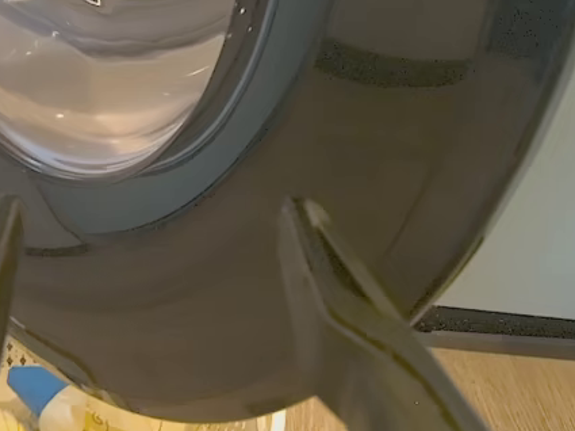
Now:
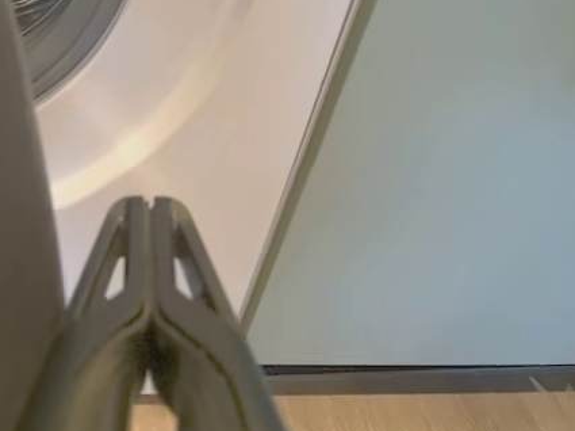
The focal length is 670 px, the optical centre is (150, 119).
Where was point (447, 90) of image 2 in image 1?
out of view
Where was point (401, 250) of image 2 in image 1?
out of view
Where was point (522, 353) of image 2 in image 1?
out of view
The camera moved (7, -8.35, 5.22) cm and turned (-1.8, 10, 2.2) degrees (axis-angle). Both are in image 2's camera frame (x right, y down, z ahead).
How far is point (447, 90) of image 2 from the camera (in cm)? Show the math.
In image 1: out of view, so can't triangulate
Estimated depth ≈ 46.0 cm
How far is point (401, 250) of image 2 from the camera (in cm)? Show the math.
In image 1: out of view, so can't triangulate
Estimated depth ≈ 55.4 cm
